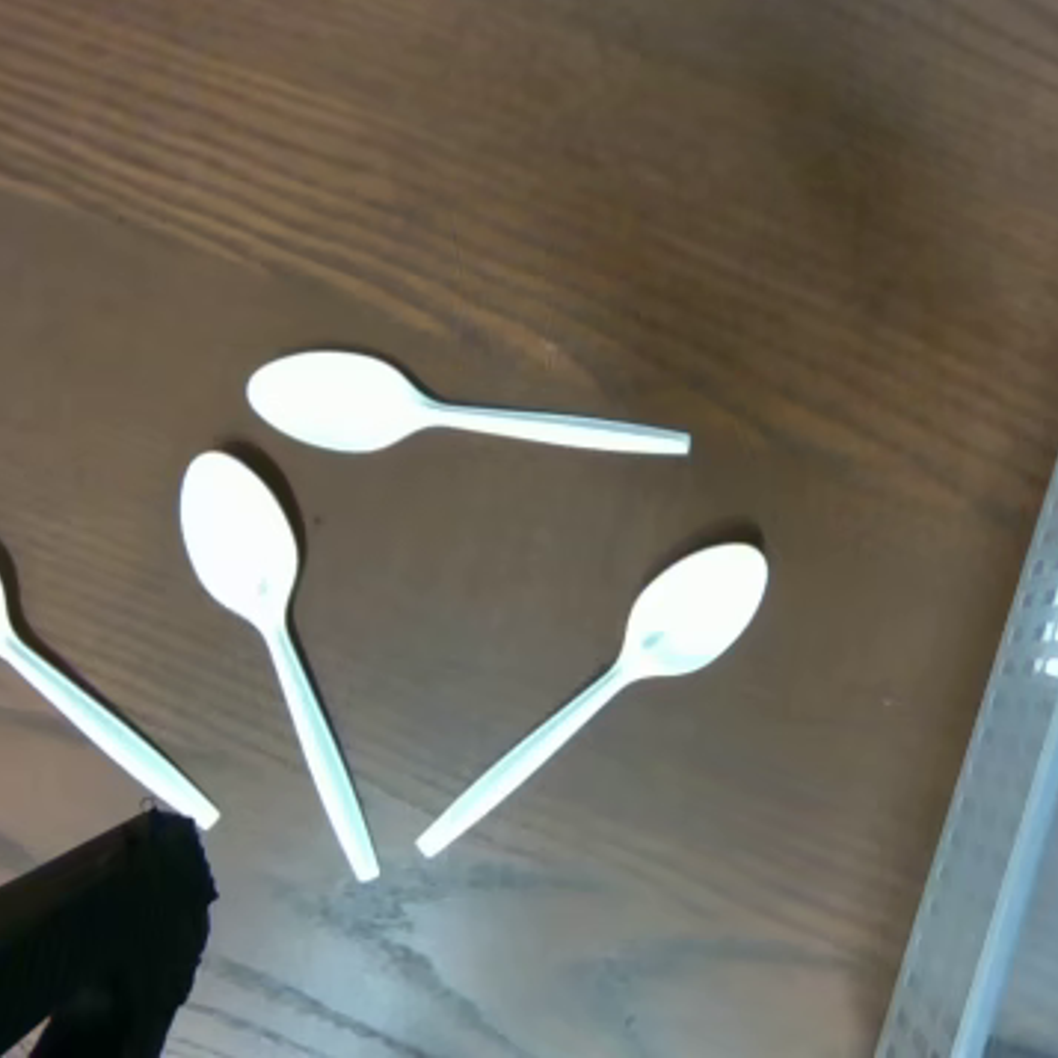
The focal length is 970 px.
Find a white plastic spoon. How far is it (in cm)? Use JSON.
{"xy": [333, 395], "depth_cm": 36.9}
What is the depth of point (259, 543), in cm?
36.1
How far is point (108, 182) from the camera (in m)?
0.381
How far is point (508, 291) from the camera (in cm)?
38.7
